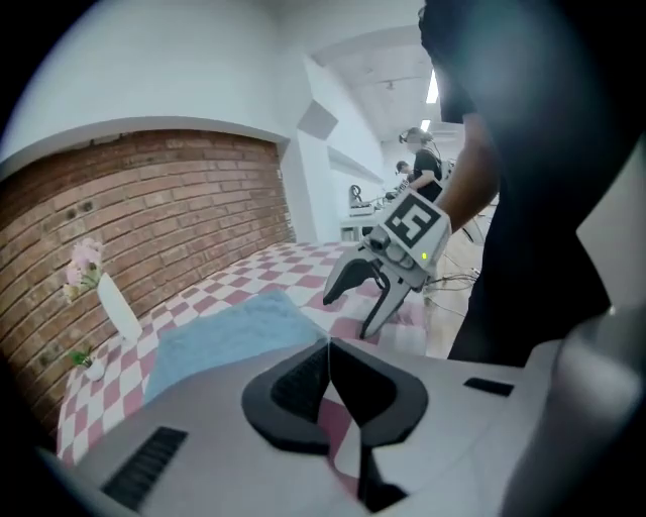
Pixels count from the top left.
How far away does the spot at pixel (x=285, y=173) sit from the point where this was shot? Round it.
97 centimetres
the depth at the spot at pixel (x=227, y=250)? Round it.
69 centimetres
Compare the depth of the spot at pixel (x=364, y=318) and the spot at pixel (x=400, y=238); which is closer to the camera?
The spot at pixel (x=400, y=238)
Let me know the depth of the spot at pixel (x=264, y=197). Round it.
88 centimetres
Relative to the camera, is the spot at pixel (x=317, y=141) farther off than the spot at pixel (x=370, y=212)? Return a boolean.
False
